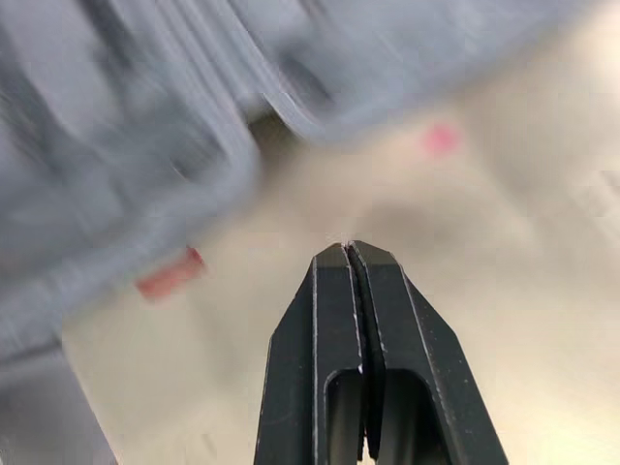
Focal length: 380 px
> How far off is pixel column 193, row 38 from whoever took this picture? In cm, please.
That's 10.2cm.
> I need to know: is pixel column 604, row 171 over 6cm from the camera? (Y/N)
Y
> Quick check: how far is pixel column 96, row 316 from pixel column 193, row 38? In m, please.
I'd say 0.080m.
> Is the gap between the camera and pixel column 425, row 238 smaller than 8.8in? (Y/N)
Y
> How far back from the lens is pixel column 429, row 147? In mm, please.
Pixel column 429, row 147 sits about 109mm away.
